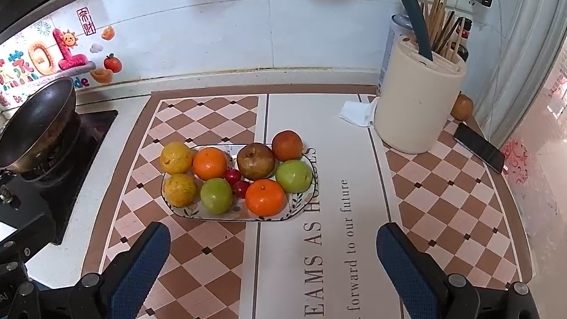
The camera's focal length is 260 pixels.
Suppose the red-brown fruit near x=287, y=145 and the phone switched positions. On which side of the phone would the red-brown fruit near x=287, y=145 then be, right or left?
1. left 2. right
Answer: 2. right
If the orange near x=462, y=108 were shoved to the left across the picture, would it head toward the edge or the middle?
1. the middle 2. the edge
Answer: 1. the middle
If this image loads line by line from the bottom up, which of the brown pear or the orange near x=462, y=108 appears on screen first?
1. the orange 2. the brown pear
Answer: 2. the brown pear
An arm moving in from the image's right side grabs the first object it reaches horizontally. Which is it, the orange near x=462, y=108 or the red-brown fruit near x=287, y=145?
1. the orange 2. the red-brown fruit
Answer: 1. the orange
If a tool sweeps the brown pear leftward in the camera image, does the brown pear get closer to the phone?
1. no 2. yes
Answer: 1. no
